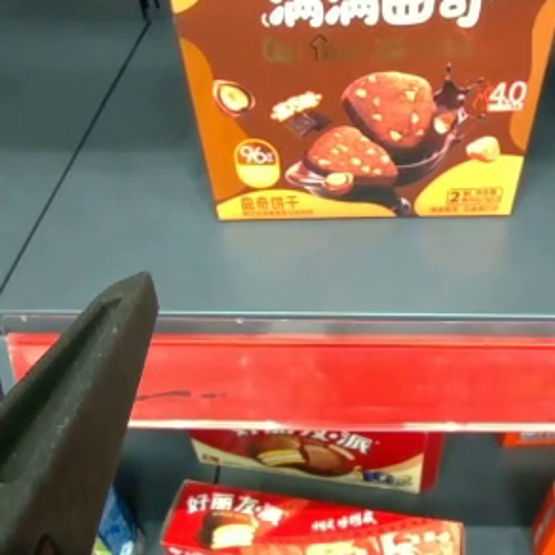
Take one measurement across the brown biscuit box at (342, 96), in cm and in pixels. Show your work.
True span ≈ 12.7 cm
Endpoints: (192, 96), (538, 96)
Apparent span = 538 - 192 = 346 px
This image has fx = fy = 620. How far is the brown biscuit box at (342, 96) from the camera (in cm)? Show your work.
Depth = focal length * true span / apparent span = 620 * 12.7 / 346 = 22.8 cm
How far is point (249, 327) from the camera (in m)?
0.241
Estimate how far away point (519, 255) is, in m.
0.258
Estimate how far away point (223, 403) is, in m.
0.251
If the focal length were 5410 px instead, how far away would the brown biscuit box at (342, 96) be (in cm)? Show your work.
Depth = focal length * true span / apparent span = 5410 * 12.7 / 346 = 198.6 cm
